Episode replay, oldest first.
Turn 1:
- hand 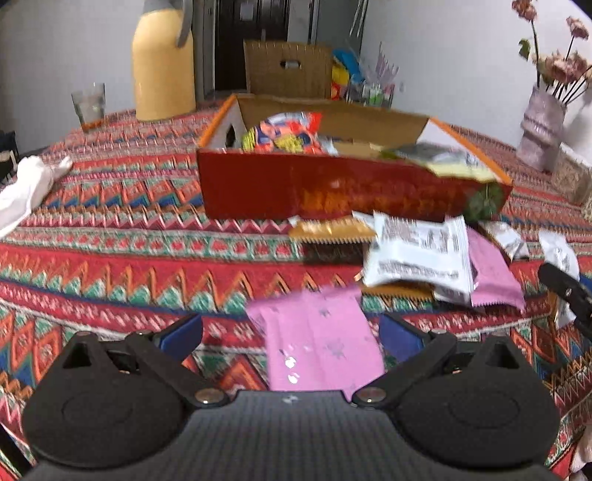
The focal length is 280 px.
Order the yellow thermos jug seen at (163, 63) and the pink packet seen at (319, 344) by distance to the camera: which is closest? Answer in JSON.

{"estimate": "pink packet"}

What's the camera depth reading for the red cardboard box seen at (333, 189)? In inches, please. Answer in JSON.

{"estimate_in": 9}

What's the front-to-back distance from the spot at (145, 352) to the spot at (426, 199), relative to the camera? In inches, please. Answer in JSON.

{"estimate_in": 6}

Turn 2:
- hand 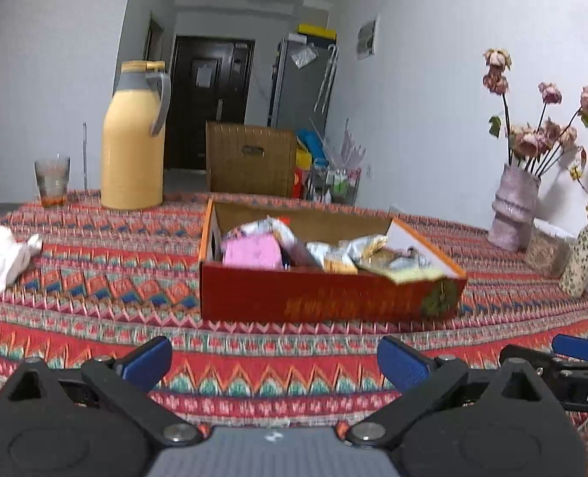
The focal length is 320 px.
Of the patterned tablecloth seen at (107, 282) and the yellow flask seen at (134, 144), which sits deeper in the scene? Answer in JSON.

{"estimate": "yellow flask"}

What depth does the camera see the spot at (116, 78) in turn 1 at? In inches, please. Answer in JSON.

{"estimate_in": 77}

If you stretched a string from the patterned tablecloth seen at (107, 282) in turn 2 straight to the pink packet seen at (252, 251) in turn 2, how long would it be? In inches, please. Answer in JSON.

{"estimate_in": 7}

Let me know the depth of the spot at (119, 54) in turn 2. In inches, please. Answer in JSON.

{"estimate_in": 83}

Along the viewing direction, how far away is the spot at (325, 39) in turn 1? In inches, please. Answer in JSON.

{"estimate_in": 89}

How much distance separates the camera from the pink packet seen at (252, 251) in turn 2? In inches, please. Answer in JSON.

{"estimate_in": 14}

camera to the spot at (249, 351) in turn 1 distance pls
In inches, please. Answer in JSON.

{"estimate_in": 6}

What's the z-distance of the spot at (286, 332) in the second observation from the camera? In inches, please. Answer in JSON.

{"estimate_in": 13}

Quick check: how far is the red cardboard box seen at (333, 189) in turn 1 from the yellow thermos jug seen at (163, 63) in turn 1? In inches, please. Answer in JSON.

{"estimate_in": 18}

